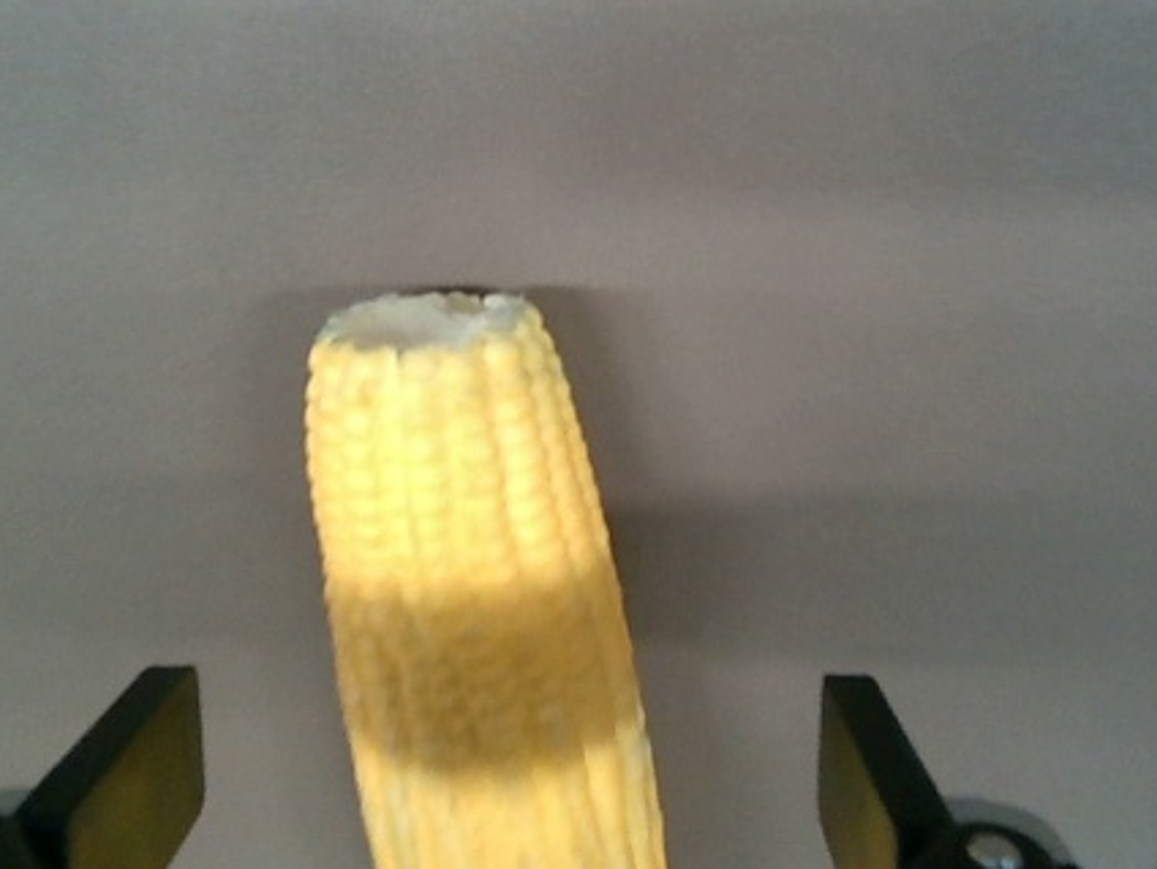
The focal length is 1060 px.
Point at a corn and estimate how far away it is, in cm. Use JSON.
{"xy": [469, 584], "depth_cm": 15.1}
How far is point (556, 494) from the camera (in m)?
0.155
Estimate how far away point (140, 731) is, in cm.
12.9
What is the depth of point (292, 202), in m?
0.173
